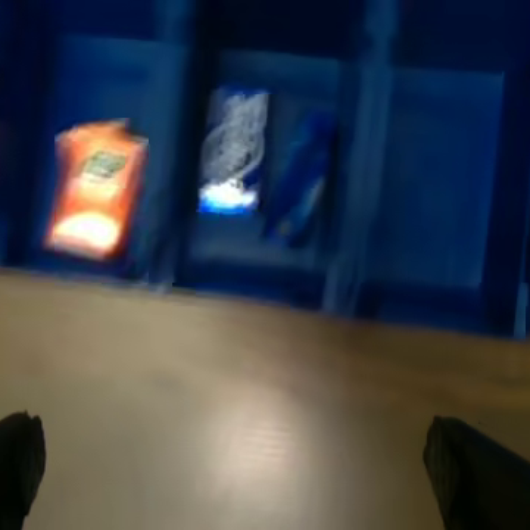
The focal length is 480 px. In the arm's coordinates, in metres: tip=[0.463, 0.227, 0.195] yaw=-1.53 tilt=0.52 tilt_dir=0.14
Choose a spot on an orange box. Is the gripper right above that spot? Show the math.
Orange box: at (100, 152)
Spot straight below the gripper: (260, 325)
Gap right in the picture ≈ -0.087 m
Gap up in the picture ≈ 0.096 m
Picture right, in the arm's axes = (cos(yaw), sin(yaw)) = (cos(-1.53), sin(-1.53)) = (0.041, -0.999)
Picture up, in the arm's axes = (-sin(yaw), cos(yaw)) = (0.999, 0.041)
Move = gap right × picture right + gap up × picture up = -0.087 × (0.041, -0.999) + 0.096 × (0.999, 0.041) = (0.092, 0.091) m
Target = tip + move = (0.463, 0.227) + (0.092, 0.091) = (0.555, 0.318) m
Distance to move = √(0.092² + 0.091²) = 0.129 m
Lined up (within 0.02 m)? 0.129 ≥ 0.02, so no
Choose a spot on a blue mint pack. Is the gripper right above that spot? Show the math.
Blue mint pack: at (234, 140)
Spot straight below the gripper: (260, 325)
Gap right in the picture ≈ -0.017 m
Gap up in the picture ≈ 0.110 m
Picture right, in the arm's axes = (cos(yaw), sin(yaw)) = (cos(-1.53), sin(-1.53)) = (0.041, -0.999)
Picture up, in the arm's axes = (-sin(yaw), cos(yaw)) = (0.999, 0.041)
Move = gap right × picture right + gap up × picture up = -0.017 × (0.041, -0.999) + 0.110 × (0.999, 0.041) = (0.109, 0.021) m
Target = tip + move = (0.463, 0.227) + (0.109, 0.021) = (0.572, 0.248) m
Distance to move = √(0.109² + 0.021²) = 0.111 m
Lined up (within 0.02 m)? 0.111 ≥ 0.02, so no
